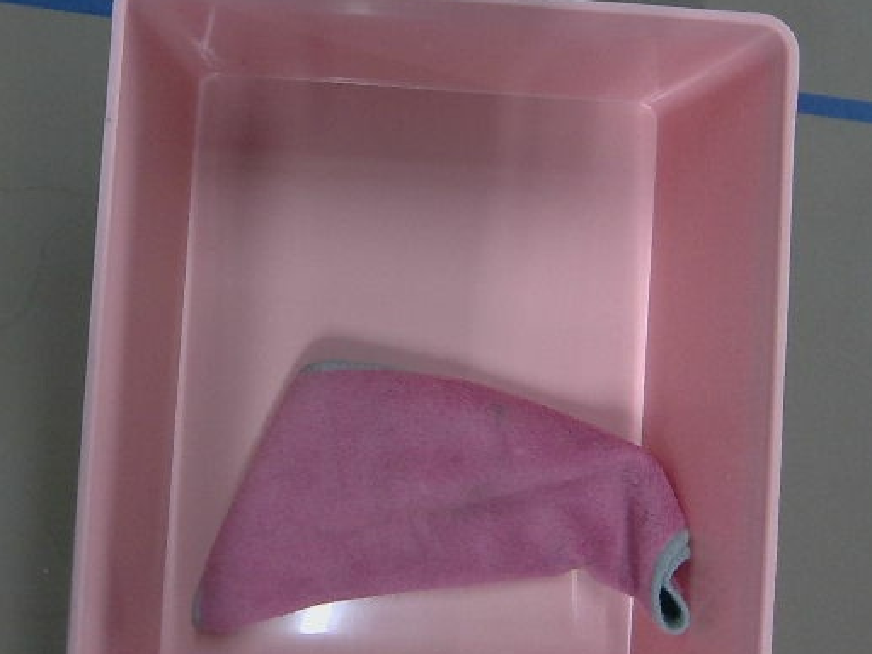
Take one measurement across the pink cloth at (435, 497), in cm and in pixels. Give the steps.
True size ≈ 19.3 cm
Edge pixels: (237, 497), (675, 498)
Apparent size = √((675 − 237)² + (498 − 497)²) = 438 px
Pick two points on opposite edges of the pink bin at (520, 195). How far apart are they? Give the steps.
True size ≈ 24.3 cm
Edge pixels: (93, 314), (783, 353)
Apparent size = √((783 − 93)² + (353 − 314)²) = 691 px
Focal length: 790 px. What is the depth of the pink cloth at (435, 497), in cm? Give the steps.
Distance = focal length × true size / apparent size = 790 × 19.3 / 438 = 34.8 cm
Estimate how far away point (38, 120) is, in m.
0.37
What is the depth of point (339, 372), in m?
0.36
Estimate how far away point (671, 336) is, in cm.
35.6
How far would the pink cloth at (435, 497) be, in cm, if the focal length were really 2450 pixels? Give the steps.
Distance = focal length × true size / apparent size = 2450 × 19.3 / 438 = 108.0 cm
